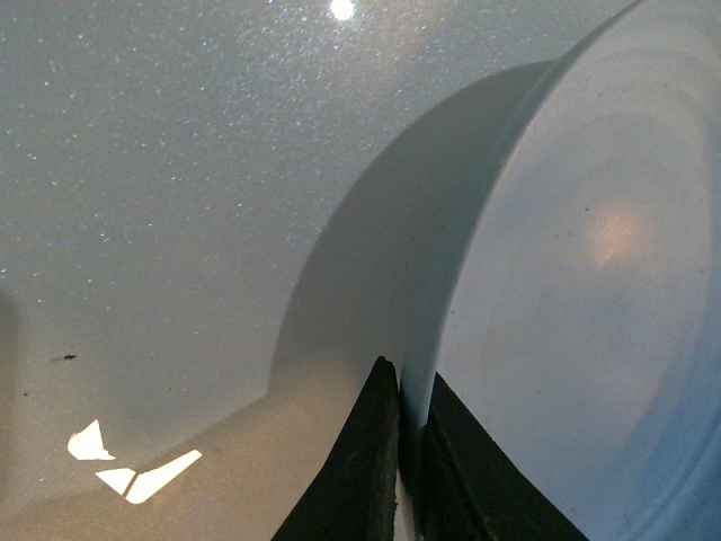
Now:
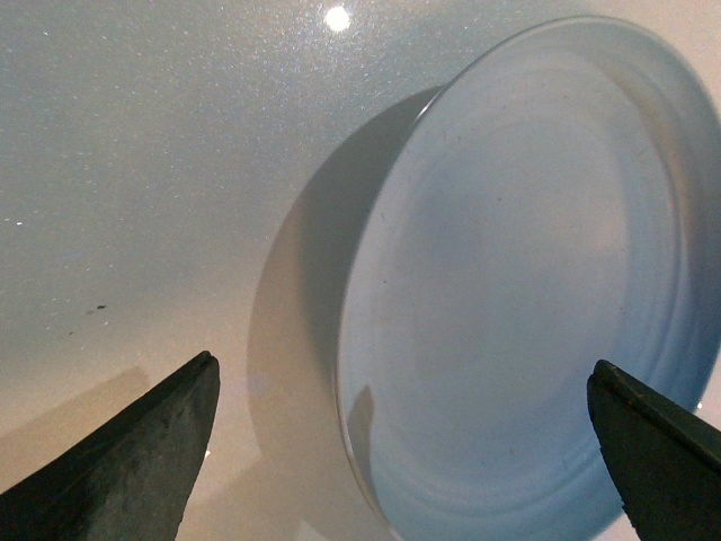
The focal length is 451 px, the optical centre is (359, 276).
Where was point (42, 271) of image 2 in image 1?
out of view
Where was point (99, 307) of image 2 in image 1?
[67, 356]
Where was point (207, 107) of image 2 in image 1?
[223, 78]
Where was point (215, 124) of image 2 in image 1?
[233, 102]
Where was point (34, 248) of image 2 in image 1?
out of view
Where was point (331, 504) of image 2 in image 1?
out of view
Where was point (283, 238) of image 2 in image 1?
[319, 258]
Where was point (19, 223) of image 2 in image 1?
out of view
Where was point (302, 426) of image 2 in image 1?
hidden
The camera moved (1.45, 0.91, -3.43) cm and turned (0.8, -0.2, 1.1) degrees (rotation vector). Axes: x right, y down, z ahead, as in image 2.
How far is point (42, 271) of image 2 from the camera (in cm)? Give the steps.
Same point in image 1: out of view, so can't triangulate
Depth by eye ≈ 11.1 cm
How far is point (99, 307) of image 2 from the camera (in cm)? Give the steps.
Same point in image 1: (67, 356)
Lens distortion: small
Corrected for the turn = (67, 356) rotated by (-0.8, 0.2, -1.1) degrees = (70, 368)
Parallax in y = 368 − 307 = 61 px
Pixels from centre = 368 − 276 = 92 px
Depth = (focal length × move down − pixels from centre × move ahead) ÷ parallax = (451 × 0.91 − 92 × (-3.43)) ÷ 61 = (410.41 − (-315.56)) ÷ 61 = 725.97 ÷ 61 = 11.9 cm
